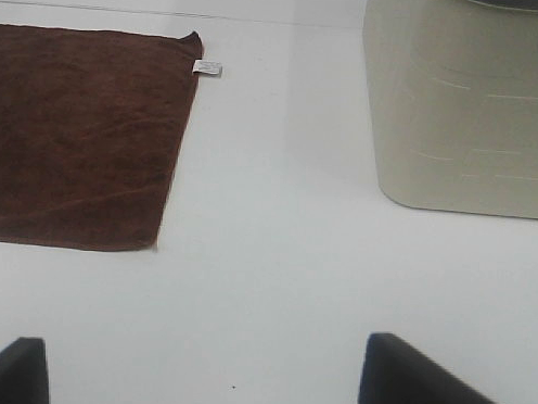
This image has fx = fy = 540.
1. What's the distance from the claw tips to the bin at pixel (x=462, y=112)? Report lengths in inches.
The gap is 12.9 in.
